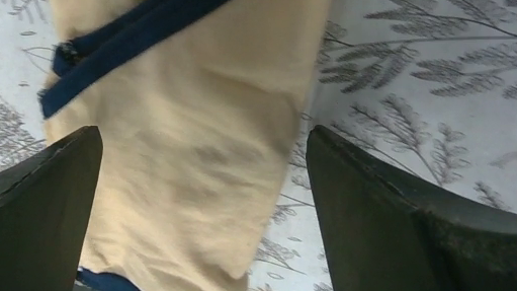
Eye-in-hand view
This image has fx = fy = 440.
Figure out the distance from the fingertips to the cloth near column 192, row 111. The gap is 1.6 cm.
